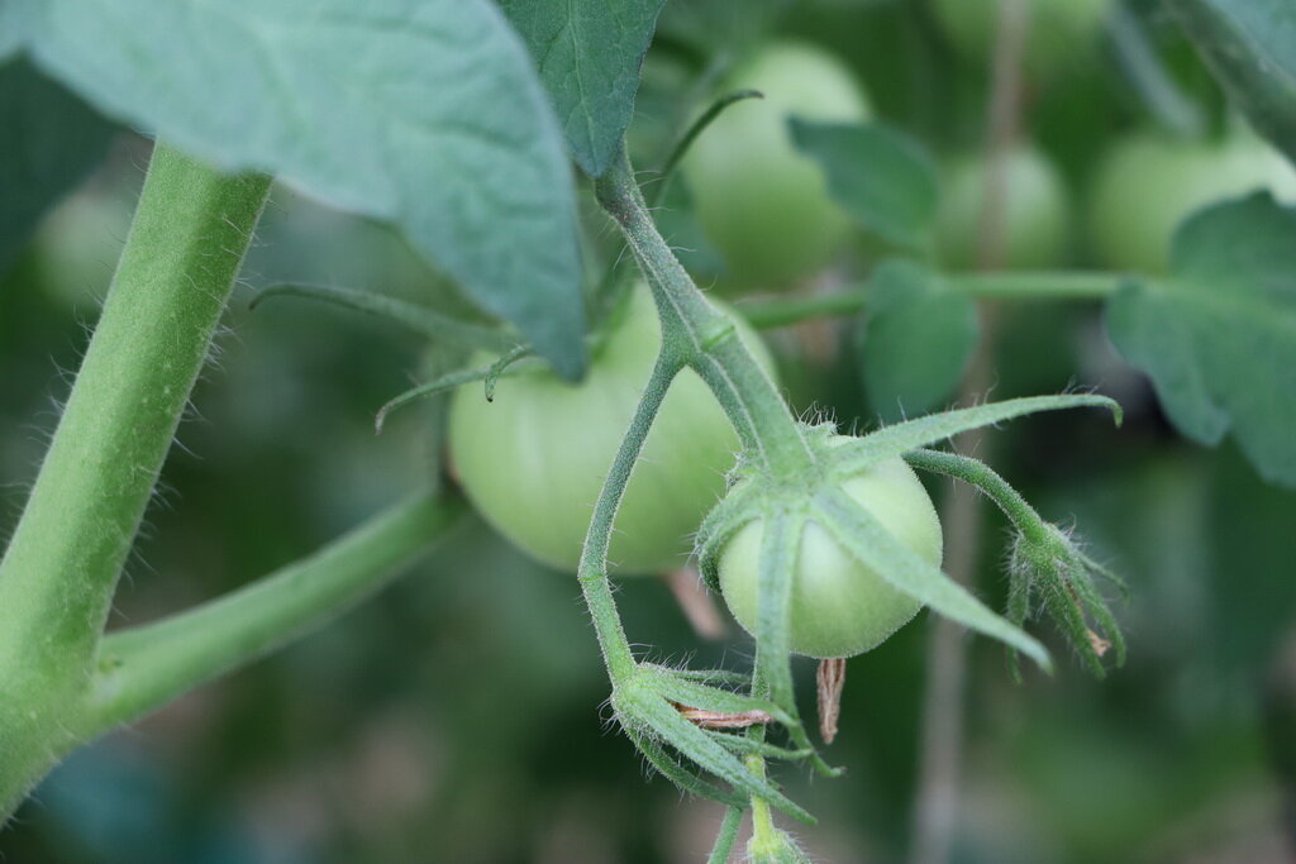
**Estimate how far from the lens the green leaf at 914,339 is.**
35.2cm

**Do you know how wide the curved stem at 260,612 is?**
1.0cm

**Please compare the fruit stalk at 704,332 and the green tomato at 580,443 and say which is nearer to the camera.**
The fruit stalk

